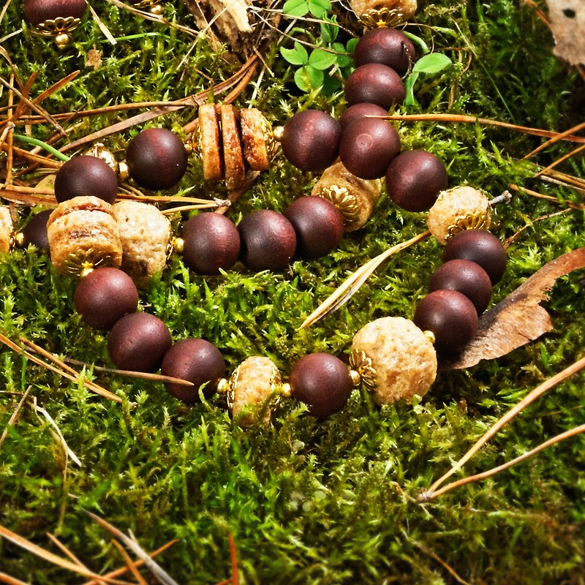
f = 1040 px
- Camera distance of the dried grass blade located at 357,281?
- About 20.8 cm
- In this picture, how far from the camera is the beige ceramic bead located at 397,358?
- About 18.9 cm
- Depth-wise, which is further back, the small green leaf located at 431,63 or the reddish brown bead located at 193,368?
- The small green leaf
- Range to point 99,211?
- About 19.6 cm
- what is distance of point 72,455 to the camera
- About 17.8 cm
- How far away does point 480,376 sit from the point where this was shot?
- About 20.0 cm
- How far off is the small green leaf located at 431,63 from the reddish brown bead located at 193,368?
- About 9.0 cm
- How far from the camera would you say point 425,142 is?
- About 22.6 cm
